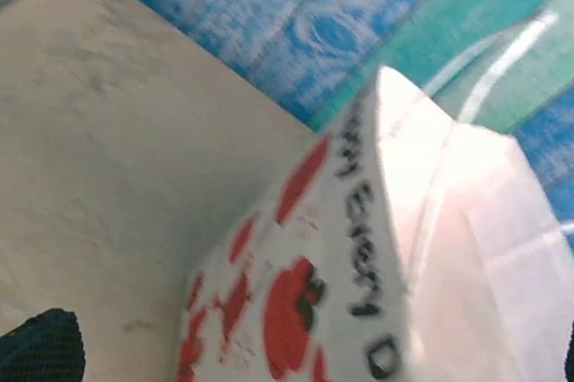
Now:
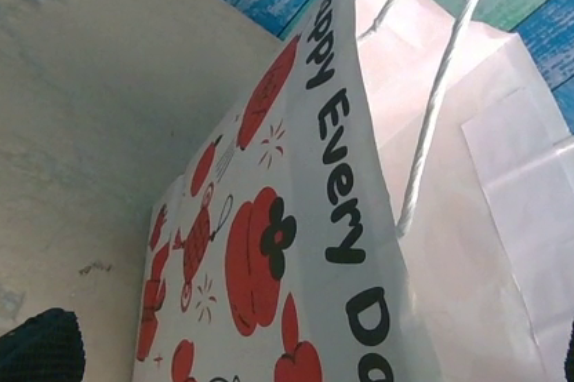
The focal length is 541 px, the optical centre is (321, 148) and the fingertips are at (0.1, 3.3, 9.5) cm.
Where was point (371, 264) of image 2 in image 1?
[385, 316]
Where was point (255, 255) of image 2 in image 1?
[290, 313]
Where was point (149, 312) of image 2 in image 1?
[185, 366]
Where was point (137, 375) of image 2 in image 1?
out of view
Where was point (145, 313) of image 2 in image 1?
[181, 367]
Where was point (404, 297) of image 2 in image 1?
[410, 340]
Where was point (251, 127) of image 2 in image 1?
[287, 205]
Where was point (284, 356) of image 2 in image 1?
out of view
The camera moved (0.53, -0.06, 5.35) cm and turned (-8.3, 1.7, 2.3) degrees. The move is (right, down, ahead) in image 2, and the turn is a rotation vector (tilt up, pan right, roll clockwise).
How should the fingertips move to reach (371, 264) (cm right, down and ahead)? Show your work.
In image 1: (385, 316)
Lens distortion: small
With the camera's turn undone = (385, 316) rotated by (8.3, -1.7, -2.3) degrees = (372, 231)
Shift in y = 231 - 264 = -33 px
Pixels from centre = 231 - 148 = 83 px
Depth = (focal length × move down - pixels from centre × move ahead) / shift = (541 × (-0.06) - 83 × 5.35) / (-33) = (-32.46 - 444.05) / (-33) = -476.51 / (-33) = 14.4 cm
Right of the camera = (x - centre x) × depth / focal length = (371 - 321) × 14.4 / 541 = 1.3 cm
Down from the camera = (y - centre y) × depth / focal length = (264 - 148) × 14.4 / 541 = 3.1 cm
Offset = (right, down, depth) - fingertips = (1.3, 3.1, 14.4) - (0.1, 3.3, 9.5) = (1.2, -0.2, 4.9) cm
Between the fingers? no
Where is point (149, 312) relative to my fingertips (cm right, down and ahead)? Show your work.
In image 1: (185, 366)
Lens distortion: small
With the camera's turn undone = (185, 366) rotated by (8.3, -1.7, -2.3) degrees = (182, 286)
Shift in x = 182 - 149 = 33 px
Pixels from centre = 182 - 321 = -139 px
Depth = (focal length × move right - pixels from centre × move ahead) / shift = (541 × 0.53 - (-139) × 5.35) / 33 = (286.73 - (-743.65)) / 33 = 1030.38 / 33 = 31.2 cm
Right of the camera = (x - centre x) × depth / focal length = (149 - 321) × 31.2 / 541 = -9.9 cm
Down from the camera = (y - centre y) × depth / focal length = (312 - 148) × 31.2 / 541 = 9.5 cm
Offset = (right, down, depth) - fingertips = (-9.9, 9.5, 31.2) - (0.1, 3.3, 9.5) = (-10.0, 6.2, 21.7) cm
Between the fingers? no
